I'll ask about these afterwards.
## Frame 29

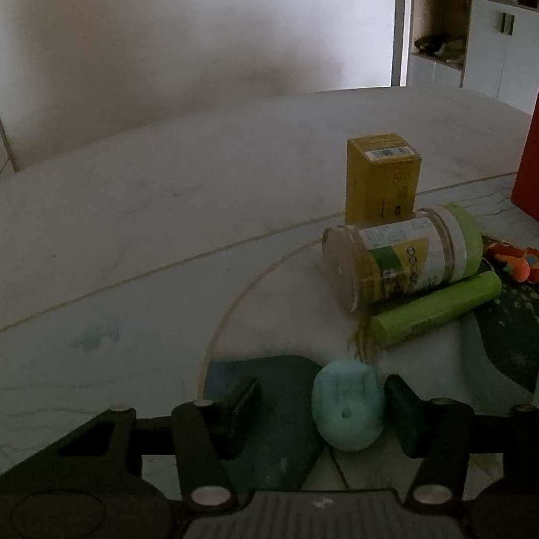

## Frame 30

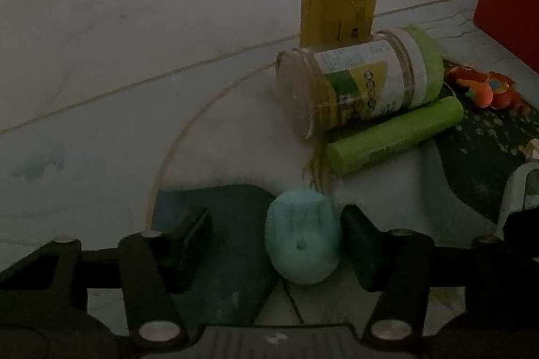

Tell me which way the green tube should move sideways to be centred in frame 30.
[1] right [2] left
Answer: 2
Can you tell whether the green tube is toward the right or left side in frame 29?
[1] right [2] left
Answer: 1
